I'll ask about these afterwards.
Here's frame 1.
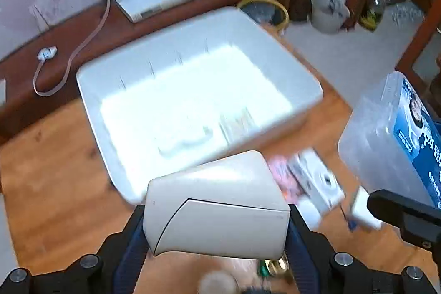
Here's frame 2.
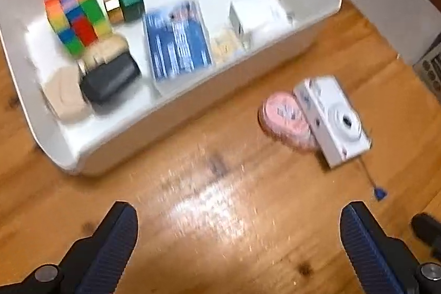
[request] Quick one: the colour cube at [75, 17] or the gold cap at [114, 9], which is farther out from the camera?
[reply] the gold cap
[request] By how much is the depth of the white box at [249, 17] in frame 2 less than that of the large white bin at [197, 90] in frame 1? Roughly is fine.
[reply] 10 cm
